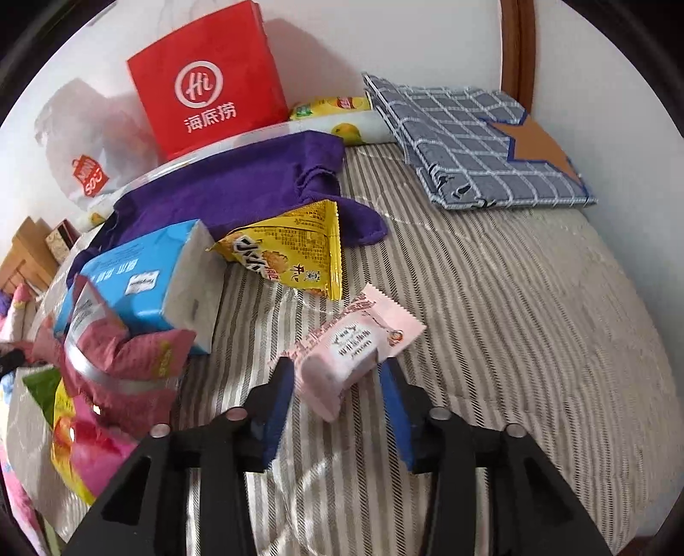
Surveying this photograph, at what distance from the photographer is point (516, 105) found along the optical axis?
272 millimetres

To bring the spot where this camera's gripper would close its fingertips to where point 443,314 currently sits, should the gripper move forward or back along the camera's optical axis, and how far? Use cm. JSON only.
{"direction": "forward", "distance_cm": 2.9}

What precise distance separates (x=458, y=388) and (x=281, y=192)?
24.2 cm

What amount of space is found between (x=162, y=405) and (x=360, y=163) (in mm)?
323

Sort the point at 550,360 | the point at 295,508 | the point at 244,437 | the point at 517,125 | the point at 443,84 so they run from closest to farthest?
the point at 244,437 → the point at 295,508 → the point at 550,360 → the point at 517,125 → the point at 443,84

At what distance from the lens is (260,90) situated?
288 mm

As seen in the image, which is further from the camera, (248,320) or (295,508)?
(248,320)

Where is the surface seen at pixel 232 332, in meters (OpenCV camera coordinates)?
(-0.072, 0.024, 0.169)

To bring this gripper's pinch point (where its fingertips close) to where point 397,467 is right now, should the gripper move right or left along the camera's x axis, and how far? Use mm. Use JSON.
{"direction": "right", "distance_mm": 28}

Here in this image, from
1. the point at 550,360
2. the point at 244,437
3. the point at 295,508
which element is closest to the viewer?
the point at 244,437

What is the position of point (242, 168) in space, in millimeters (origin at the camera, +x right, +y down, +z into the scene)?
(-135, -181, 320)

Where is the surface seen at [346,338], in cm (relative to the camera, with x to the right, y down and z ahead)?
(0.4, 2.2, 13.8)

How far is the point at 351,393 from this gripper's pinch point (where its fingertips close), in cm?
1.7

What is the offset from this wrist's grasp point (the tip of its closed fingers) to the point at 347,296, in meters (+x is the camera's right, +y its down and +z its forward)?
(0.005, -0.037, 0.047)

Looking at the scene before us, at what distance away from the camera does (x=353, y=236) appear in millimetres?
201

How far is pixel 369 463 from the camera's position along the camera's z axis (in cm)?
11.1

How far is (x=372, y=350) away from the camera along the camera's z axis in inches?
5.40

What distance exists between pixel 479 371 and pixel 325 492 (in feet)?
0.349

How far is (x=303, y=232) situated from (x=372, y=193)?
0.399 feet

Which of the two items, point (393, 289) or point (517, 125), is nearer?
point (393, 289)

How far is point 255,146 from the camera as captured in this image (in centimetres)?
30.9

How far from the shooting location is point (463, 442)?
2.40 inches

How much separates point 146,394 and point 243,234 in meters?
0.107

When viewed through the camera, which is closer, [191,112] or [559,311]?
[559,311]

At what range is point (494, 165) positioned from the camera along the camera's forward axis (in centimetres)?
22.1

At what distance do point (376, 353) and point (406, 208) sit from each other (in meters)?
0.151

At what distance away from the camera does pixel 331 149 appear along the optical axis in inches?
11.19
